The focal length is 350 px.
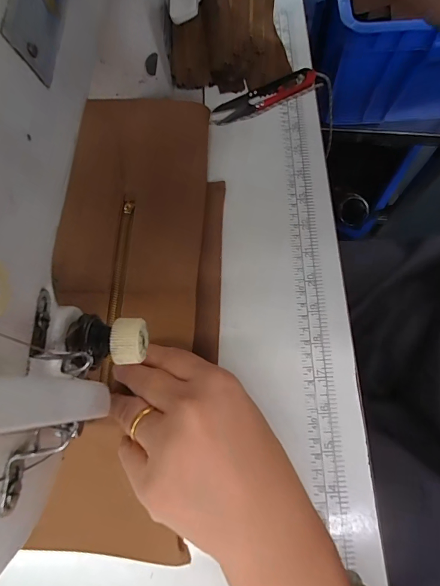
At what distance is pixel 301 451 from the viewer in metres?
0.259

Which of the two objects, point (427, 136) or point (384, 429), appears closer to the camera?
point (384, 429)

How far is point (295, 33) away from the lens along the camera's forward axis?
35.0cm

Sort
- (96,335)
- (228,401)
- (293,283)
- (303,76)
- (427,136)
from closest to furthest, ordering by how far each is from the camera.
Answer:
1. (96,335)
2. (228,401)
3. (293,283)
4. (303,76)
5. (427,136)

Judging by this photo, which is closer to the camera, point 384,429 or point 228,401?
point 228,401

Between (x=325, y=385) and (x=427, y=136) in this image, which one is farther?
(x=427, y=136)

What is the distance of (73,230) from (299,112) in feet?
0.784

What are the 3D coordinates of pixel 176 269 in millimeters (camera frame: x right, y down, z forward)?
(-36, -20, 294)

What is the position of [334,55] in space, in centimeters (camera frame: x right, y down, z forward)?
(16.6, -34.4, 48.4)

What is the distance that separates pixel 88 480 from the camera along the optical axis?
249 millimetres

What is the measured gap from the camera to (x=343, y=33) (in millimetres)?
447

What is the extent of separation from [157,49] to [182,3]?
0.147 ft

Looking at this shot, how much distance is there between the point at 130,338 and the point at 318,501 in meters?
0.189

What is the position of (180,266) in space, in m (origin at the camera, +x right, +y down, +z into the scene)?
(-0.032, -0.023, 0.295)

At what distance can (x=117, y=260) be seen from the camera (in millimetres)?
302

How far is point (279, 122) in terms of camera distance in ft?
1.077

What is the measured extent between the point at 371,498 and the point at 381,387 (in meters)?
0.213

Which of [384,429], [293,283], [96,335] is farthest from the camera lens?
[384,429]

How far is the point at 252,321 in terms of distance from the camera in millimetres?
286

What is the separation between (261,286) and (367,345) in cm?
22.7

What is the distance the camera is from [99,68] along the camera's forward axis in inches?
11.03

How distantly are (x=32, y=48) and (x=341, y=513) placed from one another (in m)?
0.307

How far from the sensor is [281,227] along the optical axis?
30.4 cm
